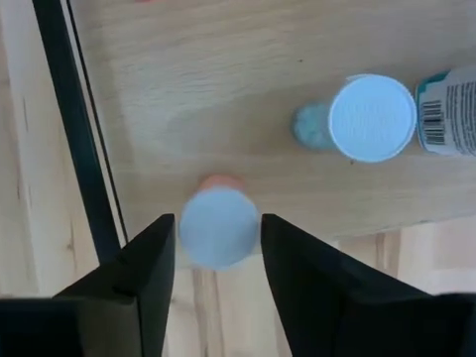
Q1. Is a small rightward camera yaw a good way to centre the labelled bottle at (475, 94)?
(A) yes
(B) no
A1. A

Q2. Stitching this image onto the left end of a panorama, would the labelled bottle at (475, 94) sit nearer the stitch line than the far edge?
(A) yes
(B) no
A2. A

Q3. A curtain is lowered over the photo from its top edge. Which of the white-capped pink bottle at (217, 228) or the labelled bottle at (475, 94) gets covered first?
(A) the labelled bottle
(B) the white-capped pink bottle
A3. A

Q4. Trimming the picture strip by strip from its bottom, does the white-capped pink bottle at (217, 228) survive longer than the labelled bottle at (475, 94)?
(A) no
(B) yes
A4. A

